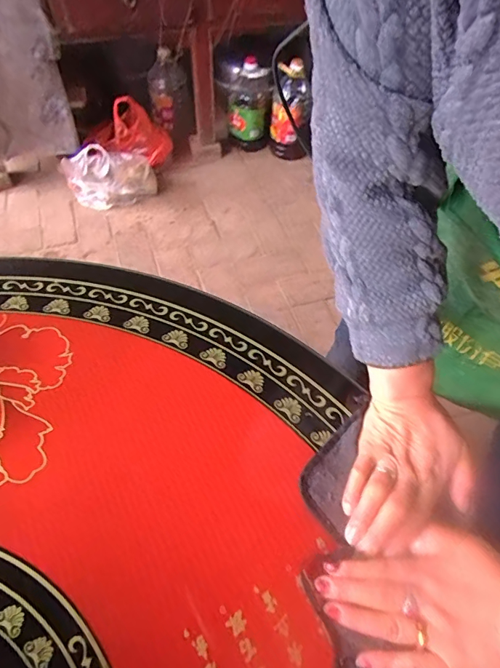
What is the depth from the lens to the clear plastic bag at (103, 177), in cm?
161.3
